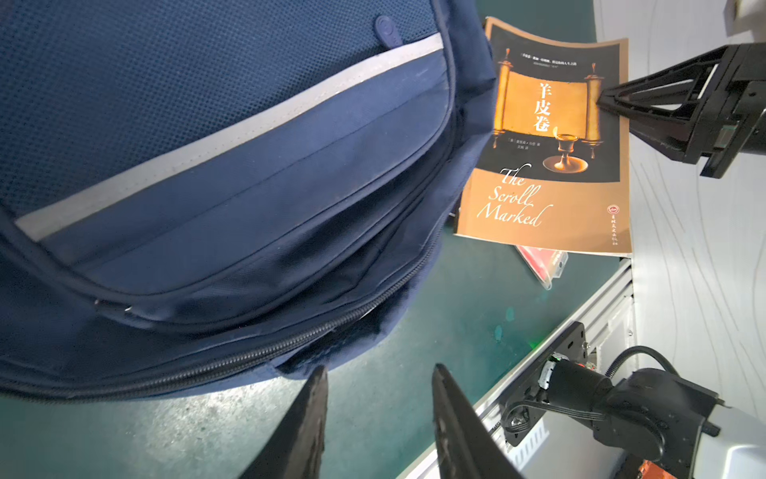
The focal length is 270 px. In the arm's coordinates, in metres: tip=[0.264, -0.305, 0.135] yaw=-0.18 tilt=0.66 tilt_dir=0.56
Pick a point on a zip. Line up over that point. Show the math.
Zip: at (248, 356)
Where the gripper would land: (325, 332)
Offset right in the image: about -0.037 m
Offset up in the image: about -0.006 m
Image right, in the arm's axes = (cos(yaw), sin(yaw)) = (cos(-0.18), sin(-0.18)) = (0.984, -0.179)
Image up, in the arm's axes = (-sin(yaw), cos(yaw)) = (0.179, 0.984)
Move = offset right * image right + offset up * image up = -0.037 * (0.984, -0.179) + (-0.006) * (0.179, 0.984) = (-0.037, 0.001) m
Target = tip + move = (0.264, -0.305) + (-0.037, 0.001) = (0.227, -0.304) m
Length of the move = sqrt((-0.037)^2 + 0.001^2) = 0.037 m
Lined up to begin with (within 0.02 m)? 0.037 >= 0.02, so no
